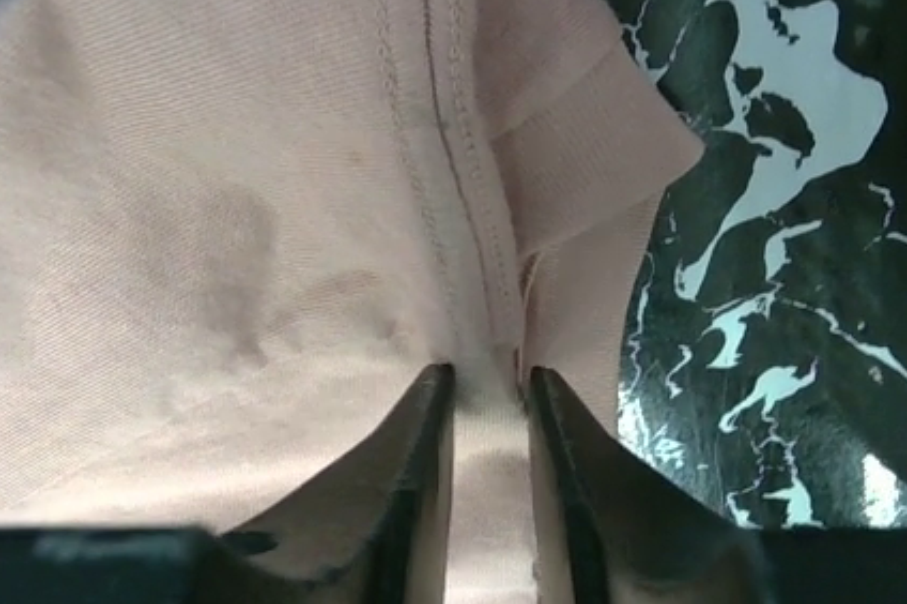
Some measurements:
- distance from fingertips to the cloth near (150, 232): 62mm
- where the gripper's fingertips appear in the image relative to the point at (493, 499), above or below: above
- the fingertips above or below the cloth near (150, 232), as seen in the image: below
